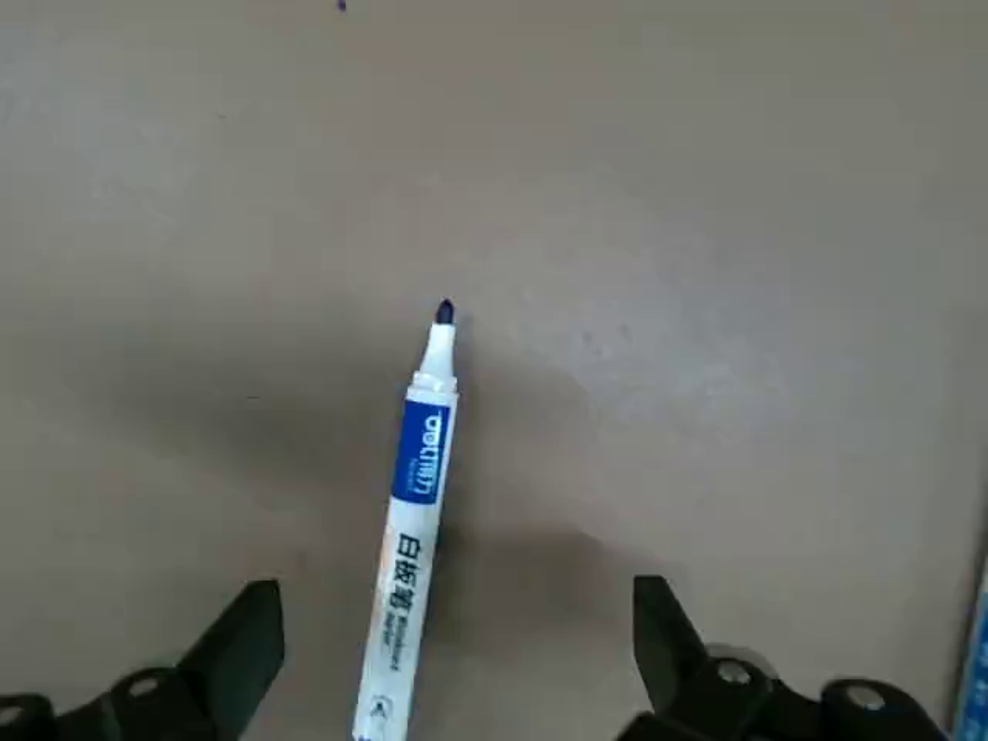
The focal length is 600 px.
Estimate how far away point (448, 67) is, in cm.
18.1
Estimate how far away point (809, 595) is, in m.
0.178
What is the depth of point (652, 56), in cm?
18.0
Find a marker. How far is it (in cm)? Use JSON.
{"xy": [412, 494], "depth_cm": 16.7}
